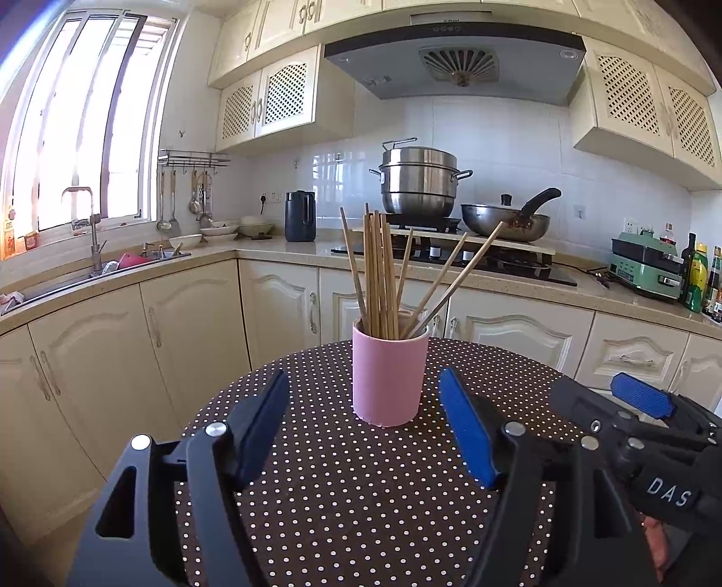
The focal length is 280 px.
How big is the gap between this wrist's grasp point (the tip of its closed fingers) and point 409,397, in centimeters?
16.8

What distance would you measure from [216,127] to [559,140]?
1.780 meters

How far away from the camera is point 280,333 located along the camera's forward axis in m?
1.018

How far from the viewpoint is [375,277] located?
1.024ft

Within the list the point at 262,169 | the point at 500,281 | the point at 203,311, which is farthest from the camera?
the point at 262,169

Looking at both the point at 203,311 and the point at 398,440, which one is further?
the point at 203,311

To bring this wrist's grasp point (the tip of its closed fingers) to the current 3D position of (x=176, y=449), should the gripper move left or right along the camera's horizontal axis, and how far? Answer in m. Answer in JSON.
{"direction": "left", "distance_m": 0.059}

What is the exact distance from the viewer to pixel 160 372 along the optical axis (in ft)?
2.444

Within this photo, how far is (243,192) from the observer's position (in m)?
1.531

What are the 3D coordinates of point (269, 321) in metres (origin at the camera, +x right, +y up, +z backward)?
(-0.360, -0.074, -1.023)

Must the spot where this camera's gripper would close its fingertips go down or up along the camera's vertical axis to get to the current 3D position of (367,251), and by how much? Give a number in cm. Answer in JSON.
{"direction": "up", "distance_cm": 9.2}

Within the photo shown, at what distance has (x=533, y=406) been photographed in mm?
299

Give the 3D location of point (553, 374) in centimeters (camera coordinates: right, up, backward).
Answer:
(30.9, -11.7, -36.5)

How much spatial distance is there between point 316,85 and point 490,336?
1172 mm

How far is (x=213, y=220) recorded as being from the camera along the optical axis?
1396 millimetres

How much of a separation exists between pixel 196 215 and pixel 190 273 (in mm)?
690

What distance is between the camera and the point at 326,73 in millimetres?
928

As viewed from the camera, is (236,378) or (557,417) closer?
(557,417)

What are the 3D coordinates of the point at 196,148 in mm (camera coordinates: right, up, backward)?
(-923, 849, -1158)

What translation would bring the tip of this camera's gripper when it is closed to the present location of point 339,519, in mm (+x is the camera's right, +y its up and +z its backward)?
(-19, -140, -42)

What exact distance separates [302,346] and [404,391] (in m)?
0.754

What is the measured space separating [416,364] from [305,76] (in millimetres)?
1290

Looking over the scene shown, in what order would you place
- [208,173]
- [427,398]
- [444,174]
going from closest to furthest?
[427,398], [444,174], [208,173]

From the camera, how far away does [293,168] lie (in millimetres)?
1442

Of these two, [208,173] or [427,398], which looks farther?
[208,173]

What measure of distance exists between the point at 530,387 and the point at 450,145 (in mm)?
1093

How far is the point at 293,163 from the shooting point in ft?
4.702
